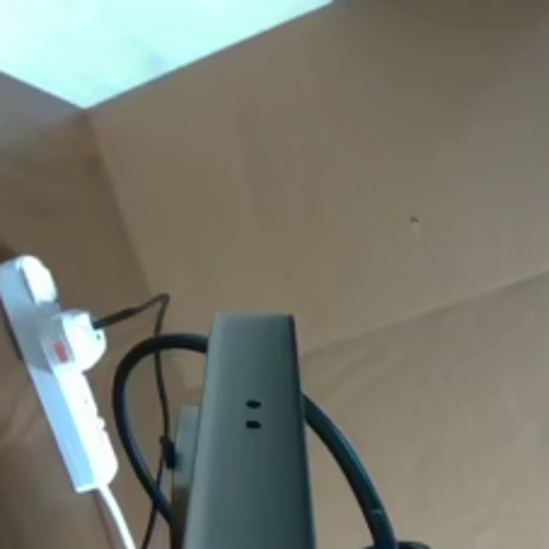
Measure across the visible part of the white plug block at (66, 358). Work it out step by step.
True size ~ 20.4 cm
Edges: (27, 258), (114, 476)
Apparent size = sqrt((114 - 27)**2 + (476 - 258)**2) = 235 px
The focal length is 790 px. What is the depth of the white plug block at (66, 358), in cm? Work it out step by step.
Distance = focal length * true size / apparent size = 790 * 20.4 / 235 = 68.6 cm
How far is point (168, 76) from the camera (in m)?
1.05
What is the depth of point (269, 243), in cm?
104.7
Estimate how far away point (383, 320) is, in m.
1.03
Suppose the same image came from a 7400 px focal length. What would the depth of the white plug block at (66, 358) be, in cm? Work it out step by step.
Distance = focal length * true size / apparent size = 7400 * 20.4 / 235 = 642.4 cm
